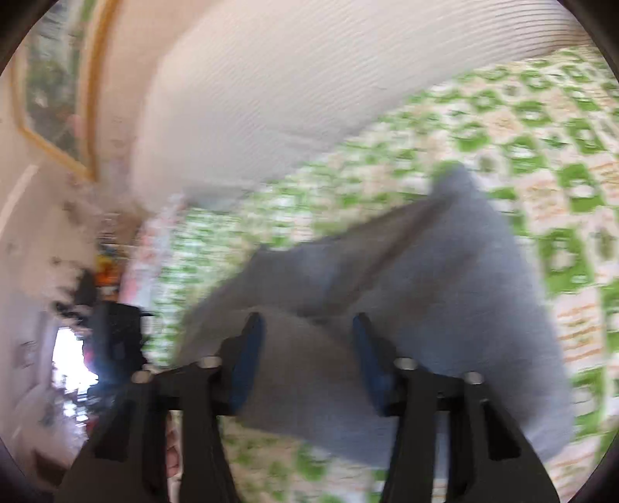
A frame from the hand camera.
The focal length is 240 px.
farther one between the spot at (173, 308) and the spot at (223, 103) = spot at (173, 308)
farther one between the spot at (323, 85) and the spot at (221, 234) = spot at (221, 234)
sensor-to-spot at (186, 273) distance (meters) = 0.58
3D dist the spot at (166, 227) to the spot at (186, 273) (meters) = 0.14
